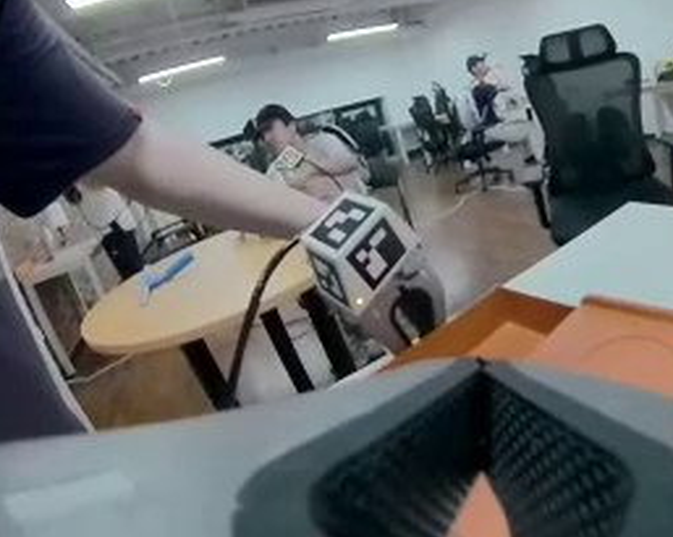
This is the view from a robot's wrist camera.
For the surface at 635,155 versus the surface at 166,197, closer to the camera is the surface at 166,197.
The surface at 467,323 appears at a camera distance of 45.2cm.
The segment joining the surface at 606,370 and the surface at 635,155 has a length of 125.8cm.
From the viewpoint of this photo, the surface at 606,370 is 26.8cm away.
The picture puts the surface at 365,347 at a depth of 175.0cm.
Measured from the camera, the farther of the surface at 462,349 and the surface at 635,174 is the surface at 635,174.
